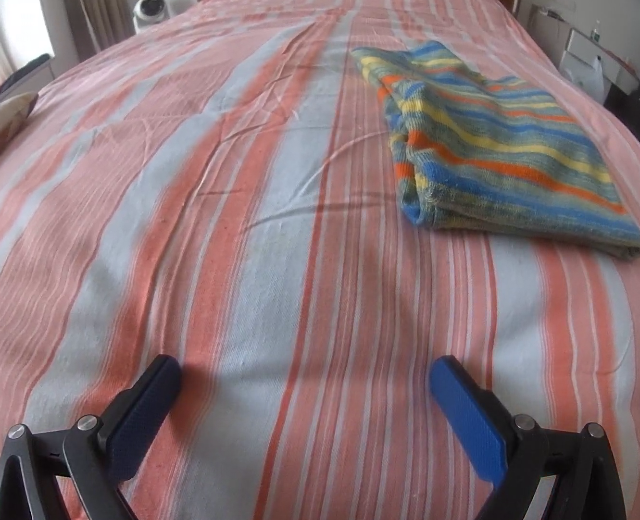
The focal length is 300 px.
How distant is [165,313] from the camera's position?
0.309ft

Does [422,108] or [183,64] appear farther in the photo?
[183,64]

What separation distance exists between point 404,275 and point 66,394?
0.136 metres

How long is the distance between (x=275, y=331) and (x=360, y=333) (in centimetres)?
2.7

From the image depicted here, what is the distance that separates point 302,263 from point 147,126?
171 millimetres

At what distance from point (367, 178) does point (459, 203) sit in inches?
1.76

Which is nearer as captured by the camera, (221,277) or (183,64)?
(221,277)

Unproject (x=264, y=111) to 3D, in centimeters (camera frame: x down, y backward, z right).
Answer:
(-9.9, -17.8, -3.6)

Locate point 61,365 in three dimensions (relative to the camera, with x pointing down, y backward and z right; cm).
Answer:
(4.0, -7.8, -10.2)

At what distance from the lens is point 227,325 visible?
0.092 meters

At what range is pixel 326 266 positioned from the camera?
10.5 centimetres

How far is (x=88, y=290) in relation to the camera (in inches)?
3.91

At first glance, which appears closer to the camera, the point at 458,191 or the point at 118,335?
the point at 118,335

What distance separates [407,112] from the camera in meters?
0.127

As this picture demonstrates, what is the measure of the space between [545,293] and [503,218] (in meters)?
0.038

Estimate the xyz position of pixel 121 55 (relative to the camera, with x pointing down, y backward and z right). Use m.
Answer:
(-0.429, -0.397, -0.396)

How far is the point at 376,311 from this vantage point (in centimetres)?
9.6

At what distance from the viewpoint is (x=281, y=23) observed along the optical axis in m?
0.414

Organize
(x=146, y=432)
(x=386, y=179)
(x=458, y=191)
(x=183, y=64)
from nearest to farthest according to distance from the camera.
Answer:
1. (x=146, y=432)
2. (x=458, y=191)
3. (x=386, y=179)
4. (x=183, y=64)

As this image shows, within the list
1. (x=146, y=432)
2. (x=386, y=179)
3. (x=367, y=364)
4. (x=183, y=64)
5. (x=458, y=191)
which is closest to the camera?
(x=146, y=432)

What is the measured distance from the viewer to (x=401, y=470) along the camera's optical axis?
0.067m

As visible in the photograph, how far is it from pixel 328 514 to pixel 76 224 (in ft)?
0.573

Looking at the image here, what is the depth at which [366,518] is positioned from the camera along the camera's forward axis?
58 mm
